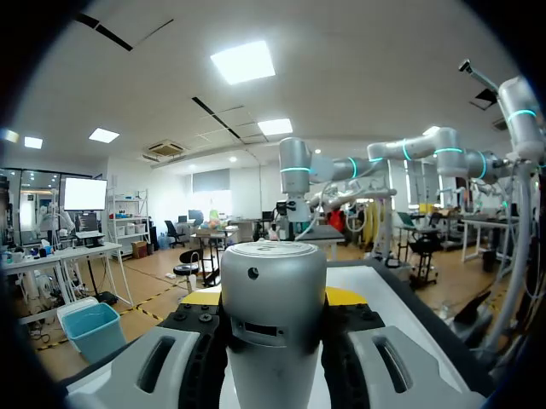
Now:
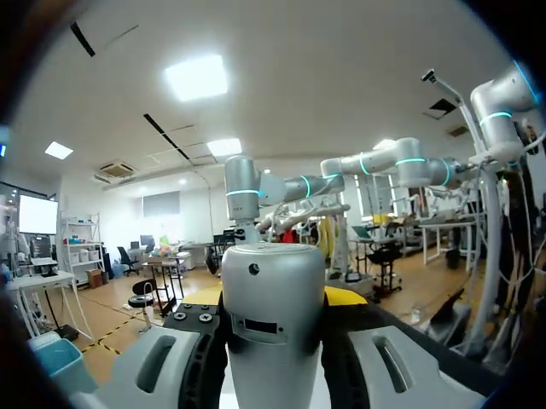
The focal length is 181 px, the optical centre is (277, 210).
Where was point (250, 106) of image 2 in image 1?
[298, 87]
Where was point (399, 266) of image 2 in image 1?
[438, 259]
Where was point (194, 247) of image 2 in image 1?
[242, 222]
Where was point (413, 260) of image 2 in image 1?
[452, 255]
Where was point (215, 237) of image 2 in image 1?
[264, 213]
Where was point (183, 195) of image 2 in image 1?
[233, 172]
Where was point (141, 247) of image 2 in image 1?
[188, 221]
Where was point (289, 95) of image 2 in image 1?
[337, 77]
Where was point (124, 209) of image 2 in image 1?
[173, 185]
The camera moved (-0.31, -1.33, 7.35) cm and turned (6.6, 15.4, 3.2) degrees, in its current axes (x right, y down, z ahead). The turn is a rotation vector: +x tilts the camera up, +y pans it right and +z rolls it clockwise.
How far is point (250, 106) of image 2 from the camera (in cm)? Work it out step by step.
Same point in image 1: (298, 87)
Lens distortion: too large to triangulate
Depth by eye ≈ 211.7 cm
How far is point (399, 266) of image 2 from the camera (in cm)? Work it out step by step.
Same point in image 1: (438, 259)
Lens distortion: too large to triangulate
Depth by eye ≈ 270.4 cm
